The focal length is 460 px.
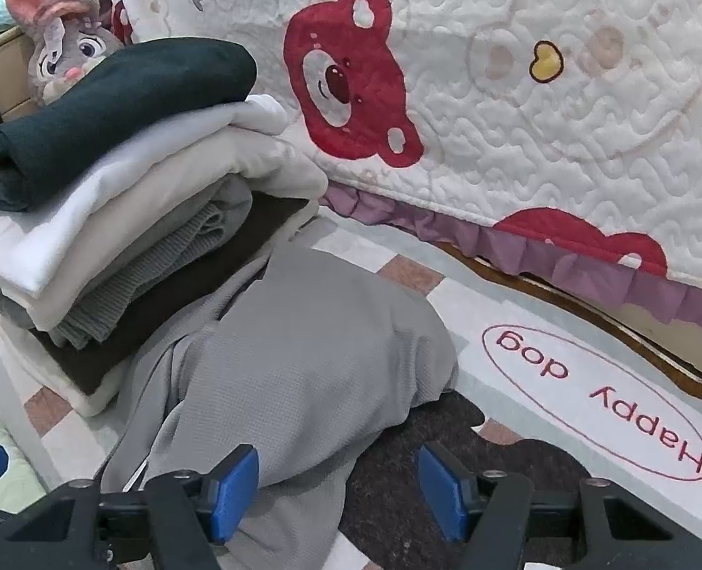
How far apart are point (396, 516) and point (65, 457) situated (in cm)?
34.2

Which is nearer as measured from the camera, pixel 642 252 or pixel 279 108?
pixel 642 252

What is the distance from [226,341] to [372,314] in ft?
0.443

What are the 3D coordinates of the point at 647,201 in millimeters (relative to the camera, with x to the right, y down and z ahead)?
(269, -85, 363)

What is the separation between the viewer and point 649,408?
38.2 cm

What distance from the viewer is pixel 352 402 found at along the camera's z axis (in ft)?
1.159

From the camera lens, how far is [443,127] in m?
0.494

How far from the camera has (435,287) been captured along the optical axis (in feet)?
1.716

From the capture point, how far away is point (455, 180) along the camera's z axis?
52.6 centimetres

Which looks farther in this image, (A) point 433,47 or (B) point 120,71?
(A) point 433,47

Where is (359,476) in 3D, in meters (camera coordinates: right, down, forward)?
(0.008, 0.157, 0.363)

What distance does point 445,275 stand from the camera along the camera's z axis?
53.6 cm

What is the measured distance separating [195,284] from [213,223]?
0.070 meters

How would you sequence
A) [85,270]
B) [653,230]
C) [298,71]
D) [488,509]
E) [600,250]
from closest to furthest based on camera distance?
[488,509] < [85,270] < [653,230] < [600,250] < [298,71]

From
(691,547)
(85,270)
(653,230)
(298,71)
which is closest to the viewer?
(691,547)

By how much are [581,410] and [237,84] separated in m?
0.437

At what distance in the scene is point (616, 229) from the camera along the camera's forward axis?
0.400m

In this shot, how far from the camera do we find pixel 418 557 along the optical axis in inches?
12.05

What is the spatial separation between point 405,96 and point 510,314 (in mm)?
270

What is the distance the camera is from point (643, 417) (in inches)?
14.83

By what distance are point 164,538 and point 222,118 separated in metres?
0.402

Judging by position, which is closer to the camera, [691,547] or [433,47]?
[691,547]

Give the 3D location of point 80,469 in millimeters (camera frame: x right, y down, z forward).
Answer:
(-271, 176, 385)
